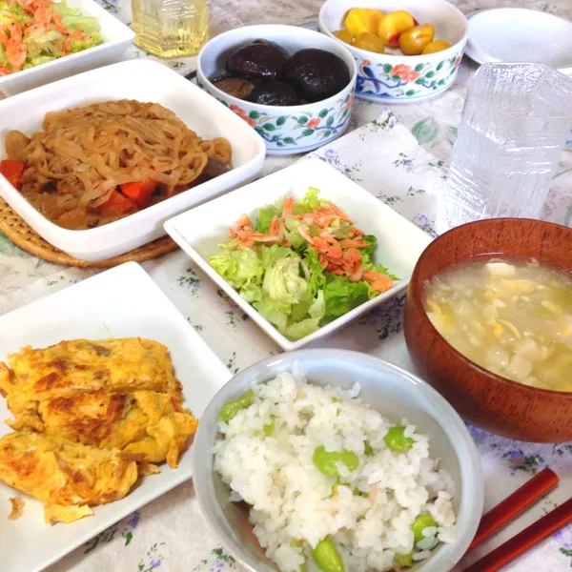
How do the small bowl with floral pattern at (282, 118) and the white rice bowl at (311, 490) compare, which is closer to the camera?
The white rice bowl.
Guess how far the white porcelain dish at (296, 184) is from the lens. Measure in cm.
58.9 cm.
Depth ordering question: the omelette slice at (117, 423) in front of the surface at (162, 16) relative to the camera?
Yes.
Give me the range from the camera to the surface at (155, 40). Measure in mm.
728 mm.
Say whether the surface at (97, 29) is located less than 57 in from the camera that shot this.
Yes.
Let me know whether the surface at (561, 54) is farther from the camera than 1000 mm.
No.
